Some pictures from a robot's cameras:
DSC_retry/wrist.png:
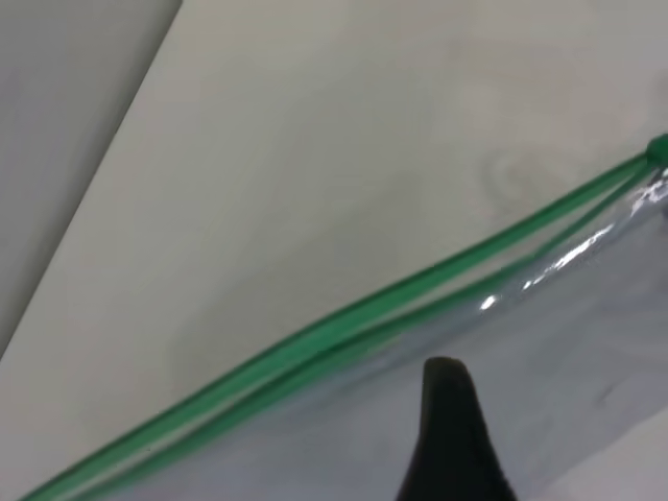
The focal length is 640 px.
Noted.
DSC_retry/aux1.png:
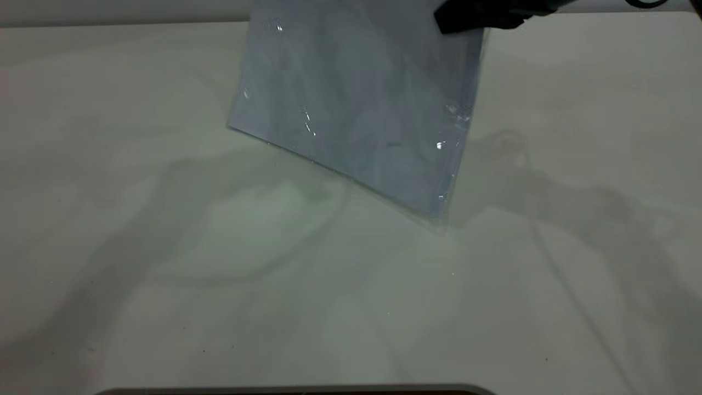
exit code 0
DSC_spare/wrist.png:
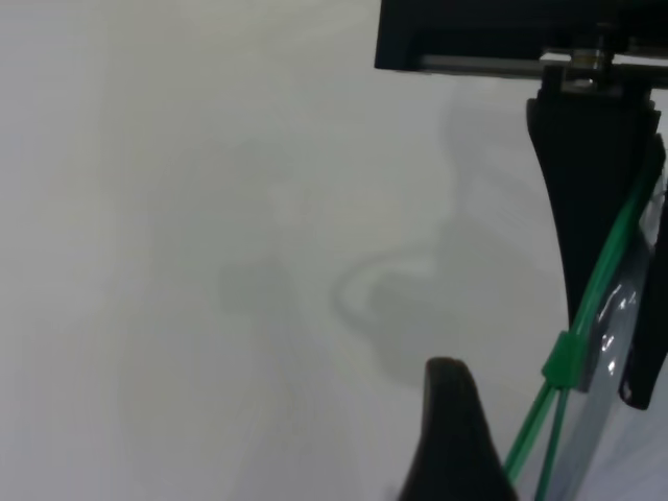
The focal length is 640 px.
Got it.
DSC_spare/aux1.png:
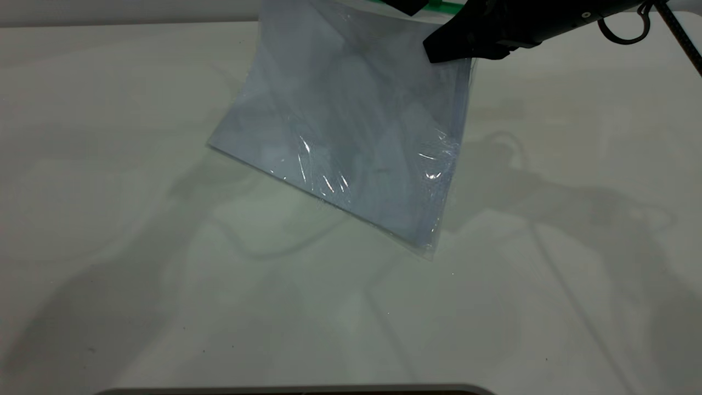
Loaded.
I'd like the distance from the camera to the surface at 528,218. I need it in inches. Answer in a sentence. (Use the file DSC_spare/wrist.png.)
Seen from the camera, the surface at 528,218 lies at a depth of 15.7 inches.
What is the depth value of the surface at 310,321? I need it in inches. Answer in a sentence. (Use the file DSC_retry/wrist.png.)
The depth of the surface at 310,321 is 16.9 inches.
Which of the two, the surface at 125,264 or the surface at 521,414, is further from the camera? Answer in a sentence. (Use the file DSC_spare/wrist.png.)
Between the surface at 125,264 and the surface at 521,414, the object deeper in the scene is the surface at 125,264.
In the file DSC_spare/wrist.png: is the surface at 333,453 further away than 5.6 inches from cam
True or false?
True.
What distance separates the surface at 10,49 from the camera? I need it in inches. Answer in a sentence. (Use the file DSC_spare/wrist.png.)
Looking through the camera, the surface at 10,49 is about 20.0 inches away.
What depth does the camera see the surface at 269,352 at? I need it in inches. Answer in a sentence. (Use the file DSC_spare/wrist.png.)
The surface at 269,352 lies at roughly 14.9 inches from the camera.
